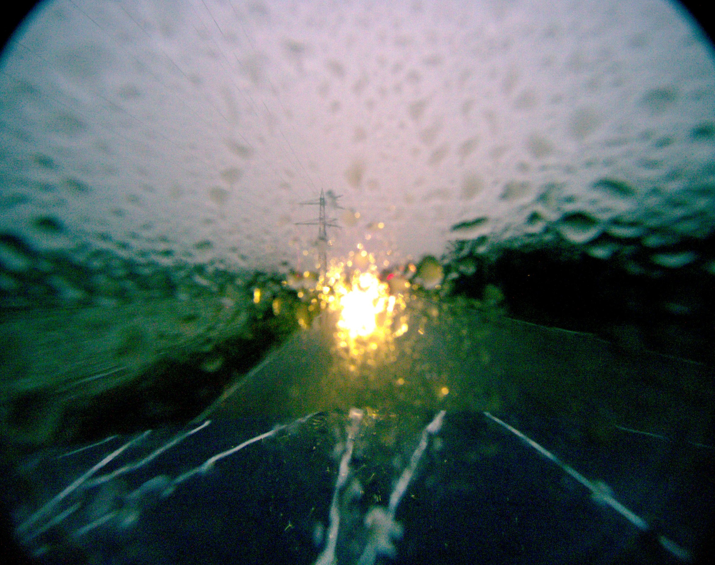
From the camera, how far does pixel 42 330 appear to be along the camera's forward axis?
25505 mm

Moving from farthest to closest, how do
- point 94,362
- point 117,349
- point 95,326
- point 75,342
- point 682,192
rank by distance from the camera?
point 95,326 > point 75,342 > point 117,349 > point 94,362 > point 682,192

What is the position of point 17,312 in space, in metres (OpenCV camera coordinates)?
(-55.62, 4.35, 40.89)

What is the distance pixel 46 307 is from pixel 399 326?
7089 cm

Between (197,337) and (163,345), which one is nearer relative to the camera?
(163,345)

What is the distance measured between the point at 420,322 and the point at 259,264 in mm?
10106

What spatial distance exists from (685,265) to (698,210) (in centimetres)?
196

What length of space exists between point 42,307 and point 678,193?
79.8m

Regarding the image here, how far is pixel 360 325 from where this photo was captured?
32.2ft

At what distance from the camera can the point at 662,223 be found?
8.88 metres

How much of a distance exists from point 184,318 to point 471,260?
1380 inches

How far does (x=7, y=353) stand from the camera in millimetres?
16884

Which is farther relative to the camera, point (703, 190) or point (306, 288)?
point (306, 288)

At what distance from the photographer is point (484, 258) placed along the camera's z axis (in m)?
23.2

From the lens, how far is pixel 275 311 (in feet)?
52.2

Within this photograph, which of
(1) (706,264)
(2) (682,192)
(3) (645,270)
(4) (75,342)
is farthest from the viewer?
(4) (75,342)

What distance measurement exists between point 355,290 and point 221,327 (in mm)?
14822

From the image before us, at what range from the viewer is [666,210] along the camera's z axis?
9.01 metres

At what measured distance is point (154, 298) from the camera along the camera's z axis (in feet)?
237

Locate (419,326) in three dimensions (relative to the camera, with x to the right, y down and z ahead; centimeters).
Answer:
(226, 154, 935)

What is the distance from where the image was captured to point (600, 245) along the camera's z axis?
10.9 m

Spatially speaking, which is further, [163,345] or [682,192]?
[163,345]

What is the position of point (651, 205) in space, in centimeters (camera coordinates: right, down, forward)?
(1073, -294, 921)
